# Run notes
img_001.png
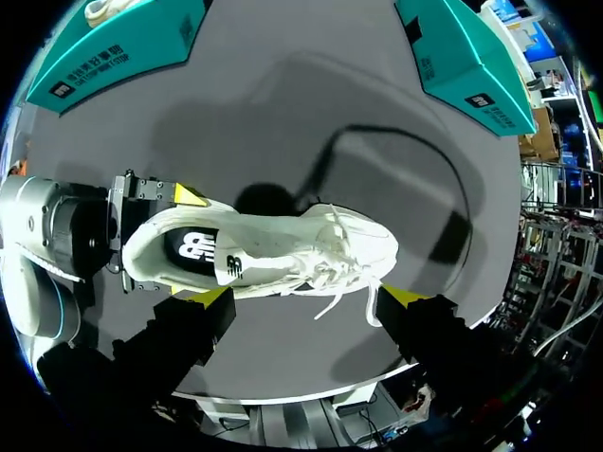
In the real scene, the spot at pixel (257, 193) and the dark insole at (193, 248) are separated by 3.9 inches, point to point.
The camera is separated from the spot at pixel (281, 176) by 9.4 inches.
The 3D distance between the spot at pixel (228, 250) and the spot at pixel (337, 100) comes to 9.2 inches.
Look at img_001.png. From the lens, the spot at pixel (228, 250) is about 6.1 inches away.
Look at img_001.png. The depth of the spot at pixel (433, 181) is 11.2 inches.
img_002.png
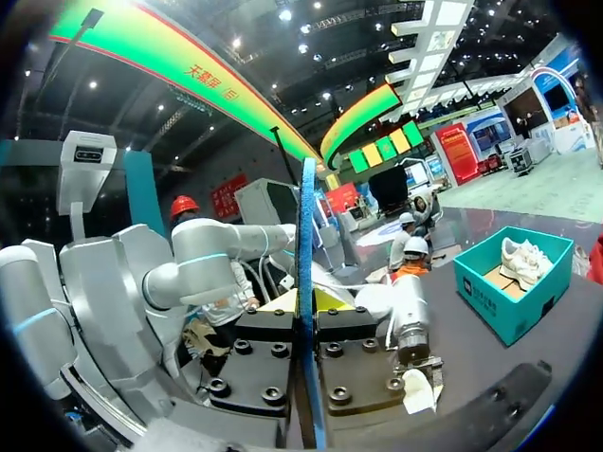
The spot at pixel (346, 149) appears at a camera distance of 320.9 inches.
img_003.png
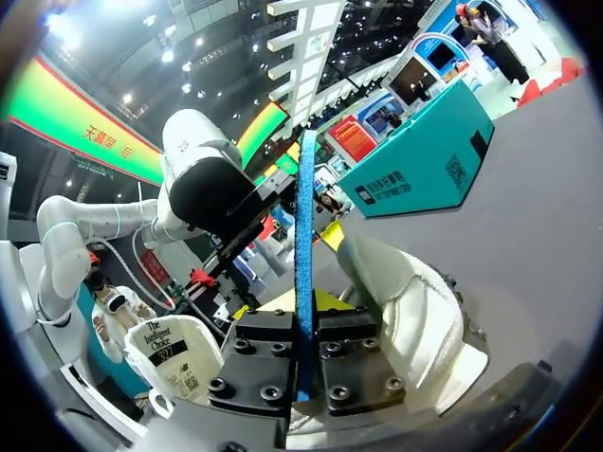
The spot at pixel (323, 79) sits 276.4 inches from the camera.
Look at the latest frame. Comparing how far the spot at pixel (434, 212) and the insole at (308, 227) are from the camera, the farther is the spot at pixel (434, 212).
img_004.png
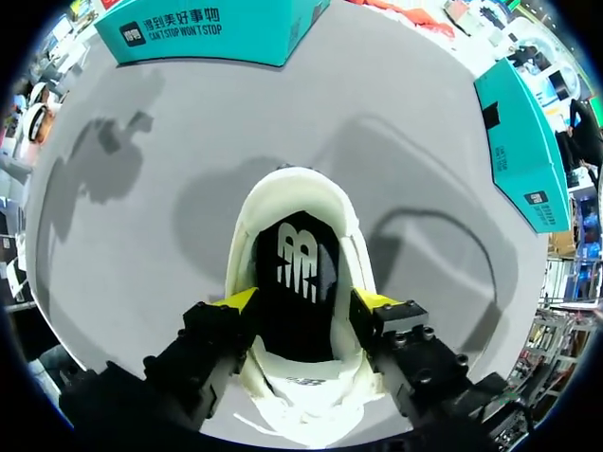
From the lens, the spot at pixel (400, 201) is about 8.1 inches away.
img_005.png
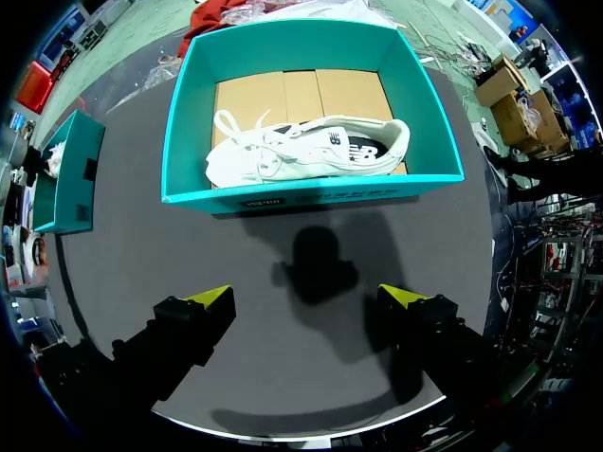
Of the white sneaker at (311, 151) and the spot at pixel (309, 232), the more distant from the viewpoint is the spot at pixel (309, 232).
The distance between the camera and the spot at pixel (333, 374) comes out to 12.5 inches.
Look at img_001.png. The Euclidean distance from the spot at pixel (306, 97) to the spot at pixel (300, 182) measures 4.6 inches.
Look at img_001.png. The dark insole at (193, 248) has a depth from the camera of 7.5 inches.
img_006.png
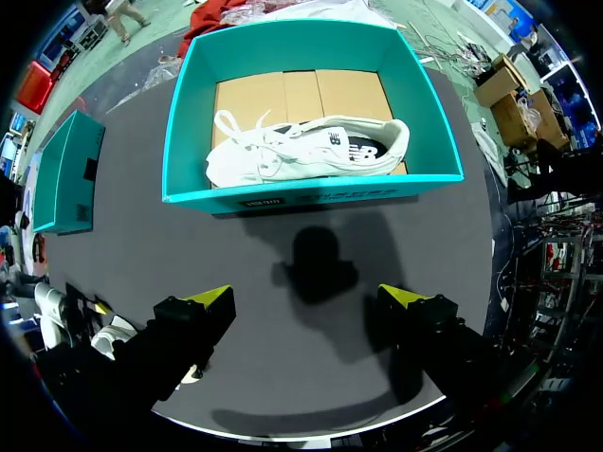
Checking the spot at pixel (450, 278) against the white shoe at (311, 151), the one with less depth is the white shoe at (311, 151).
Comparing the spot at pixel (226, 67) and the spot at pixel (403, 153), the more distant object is the spot at pixel (226, 67).
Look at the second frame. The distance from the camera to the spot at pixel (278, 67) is 184.2 inches.
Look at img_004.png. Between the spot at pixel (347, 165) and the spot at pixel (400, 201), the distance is 2.9 inches.
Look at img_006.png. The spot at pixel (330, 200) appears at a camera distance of 11.6 inches.
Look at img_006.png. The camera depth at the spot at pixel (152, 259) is 12.4 inches.
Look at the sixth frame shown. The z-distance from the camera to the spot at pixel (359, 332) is 12.6 inches.
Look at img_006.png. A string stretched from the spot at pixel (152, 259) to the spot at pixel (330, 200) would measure 14.1 inches.
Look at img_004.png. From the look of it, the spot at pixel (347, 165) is 7.9 inches from the camera.
